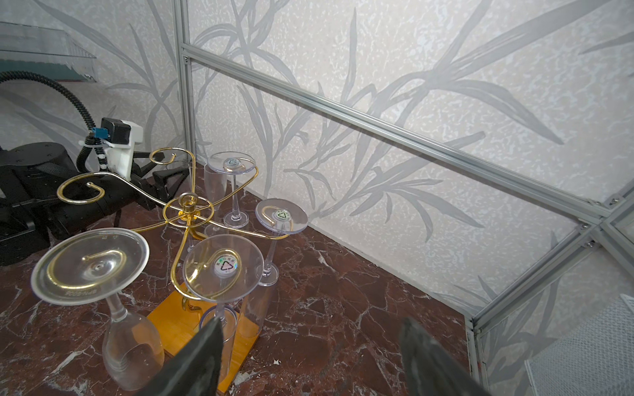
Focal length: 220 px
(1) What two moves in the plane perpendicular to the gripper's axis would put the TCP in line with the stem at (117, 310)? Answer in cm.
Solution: 18.6 centimeters to the left / 10.2 centimeters down
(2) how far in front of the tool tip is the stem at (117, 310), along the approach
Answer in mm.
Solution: 90 millimeters
